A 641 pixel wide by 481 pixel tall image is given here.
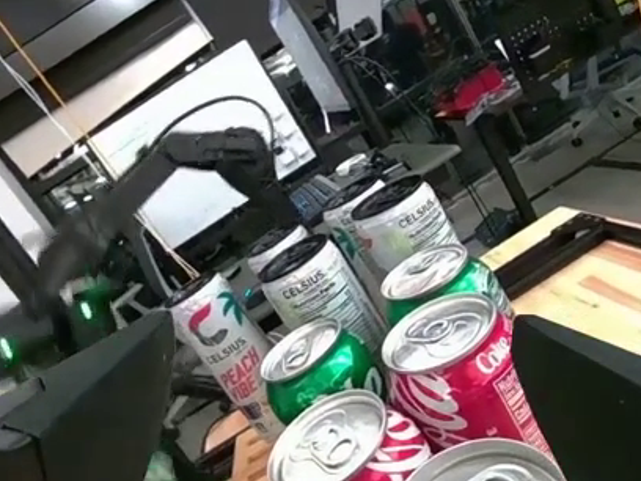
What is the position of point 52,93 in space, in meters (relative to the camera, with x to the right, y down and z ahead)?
(-1.805, -0.989, 3.377)

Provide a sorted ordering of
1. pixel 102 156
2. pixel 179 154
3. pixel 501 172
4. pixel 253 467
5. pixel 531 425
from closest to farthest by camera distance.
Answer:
pixel 531 425 < pixel 253 467 < pixel 179 154 < pixel 501 172 < pixel 102 156

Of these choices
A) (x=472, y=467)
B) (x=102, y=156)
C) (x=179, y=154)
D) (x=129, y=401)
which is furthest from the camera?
(x=102, y=156)

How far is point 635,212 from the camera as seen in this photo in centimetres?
245.6

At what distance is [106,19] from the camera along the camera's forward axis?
3357 mm

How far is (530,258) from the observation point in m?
0.825

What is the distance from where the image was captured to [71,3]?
3317 millimetres

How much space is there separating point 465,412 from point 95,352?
16.1 cm

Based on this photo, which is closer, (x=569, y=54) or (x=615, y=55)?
(x=569, y=54)

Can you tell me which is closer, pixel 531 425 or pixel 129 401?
pixel 129 401

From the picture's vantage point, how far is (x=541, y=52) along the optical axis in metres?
2.306

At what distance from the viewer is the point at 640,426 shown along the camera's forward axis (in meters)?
0.073

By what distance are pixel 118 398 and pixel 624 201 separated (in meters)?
2.976

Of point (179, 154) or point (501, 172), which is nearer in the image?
point (179, 154)

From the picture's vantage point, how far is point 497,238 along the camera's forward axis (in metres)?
2.926

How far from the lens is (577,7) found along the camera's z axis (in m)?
2.308

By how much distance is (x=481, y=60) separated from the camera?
2857mm

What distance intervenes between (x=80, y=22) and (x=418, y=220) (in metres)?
3.726

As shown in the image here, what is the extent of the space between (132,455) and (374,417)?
0.440 ft

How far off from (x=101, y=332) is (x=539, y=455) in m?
0.507

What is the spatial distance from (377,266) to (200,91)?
3.272 metres

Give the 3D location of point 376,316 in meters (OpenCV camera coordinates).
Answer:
(0.037, 0.051, 0.343)

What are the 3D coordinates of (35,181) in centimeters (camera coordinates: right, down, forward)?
(-199.2, -41.1, 349.5)
